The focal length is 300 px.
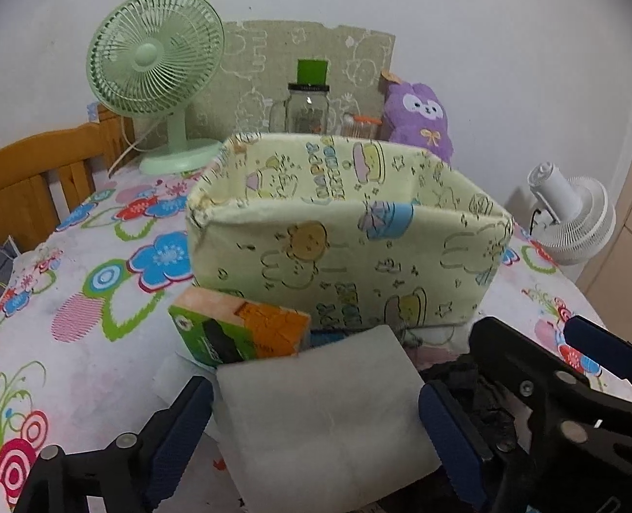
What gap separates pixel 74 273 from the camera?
9.24 inches

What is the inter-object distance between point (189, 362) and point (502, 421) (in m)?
0.170

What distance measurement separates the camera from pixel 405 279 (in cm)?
17.5

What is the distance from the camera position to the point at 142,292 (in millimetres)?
221

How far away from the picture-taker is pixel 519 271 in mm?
295

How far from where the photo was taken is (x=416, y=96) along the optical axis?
534 mm

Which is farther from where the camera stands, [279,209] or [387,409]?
[279,209]

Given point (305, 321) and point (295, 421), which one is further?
point (305, 321)

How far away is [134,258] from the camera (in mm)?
257

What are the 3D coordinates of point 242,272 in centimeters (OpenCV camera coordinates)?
(-3.9, 0.8, 15.4)

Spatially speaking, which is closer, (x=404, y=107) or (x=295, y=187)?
(x=295, y=187)

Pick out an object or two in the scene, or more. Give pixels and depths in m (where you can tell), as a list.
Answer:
- yellow fabric box (350, 256): 0.158 m
- white folded cloth (321, 427): 0.101 m
- flowered bench (83, 339): 0.174 m
- wooden chair (14, 184)
- green desk fan (156, 57)
- green-and-orange carton (238, 332): 0.134 m

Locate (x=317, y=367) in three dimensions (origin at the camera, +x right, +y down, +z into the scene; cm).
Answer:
(0.1, 4.7, 12.2)

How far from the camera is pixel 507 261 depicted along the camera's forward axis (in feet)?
1.006

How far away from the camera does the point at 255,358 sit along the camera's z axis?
13.9 cm

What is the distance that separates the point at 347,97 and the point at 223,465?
0.663 metres

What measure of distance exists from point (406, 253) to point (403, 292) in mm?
31

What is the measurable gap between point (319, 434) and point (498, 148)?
0.843 meters
